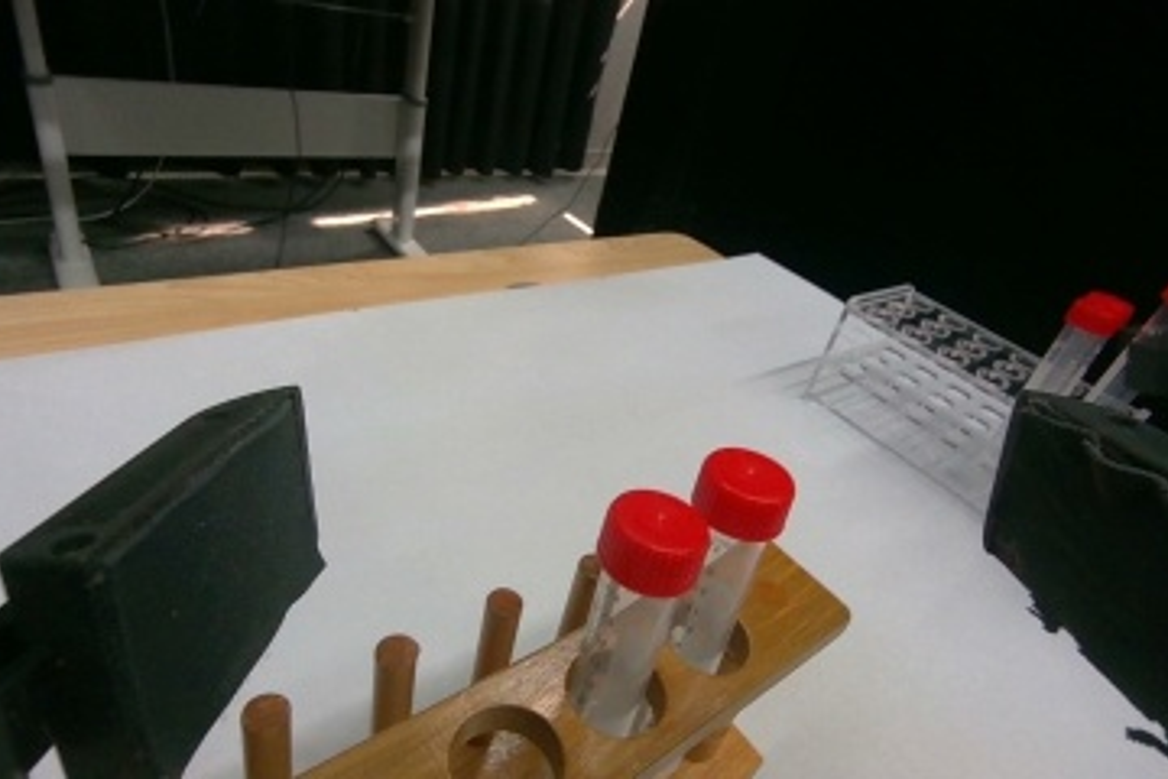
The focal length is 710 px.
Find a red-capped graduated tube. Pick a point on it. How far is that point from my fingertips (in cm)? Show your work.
Where the fingertips would meet: at (644, 437), depth ≈ 11.4 cm
Red-capped graduated tube: at (653, 540), depth ≈ 13.1 cm
Ahead = object depth - fingertip depth = 13.1 - 11.4 = 1.7 cm
Right of the fingertips ≈ 0.3 cm
Down from the fingertips ≈ 2.0 cm
Distance = sqrt(ahead^2 + right^2 + down^2) = sqrt(1.7^2 + 0.3^2 + 2.0^2) = 2.6 cm
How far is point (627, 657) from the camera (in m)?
0.142
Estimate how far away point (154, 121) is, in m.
1.442
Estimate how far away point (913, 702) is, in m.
0.277
